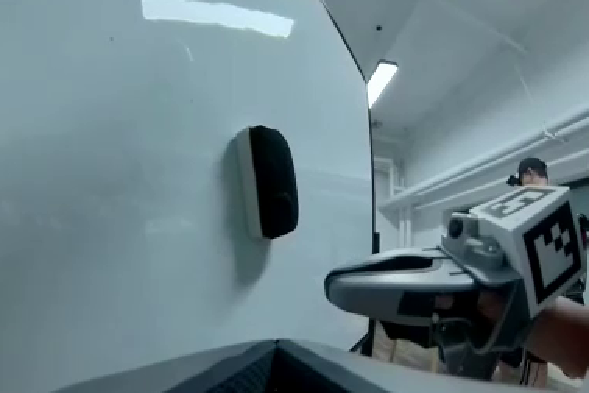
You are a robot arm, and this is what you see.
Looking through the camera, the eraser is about 0.203 metres away.
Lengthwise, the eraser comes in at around 0.104 metres.
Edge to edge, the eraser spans 0.050 metres.
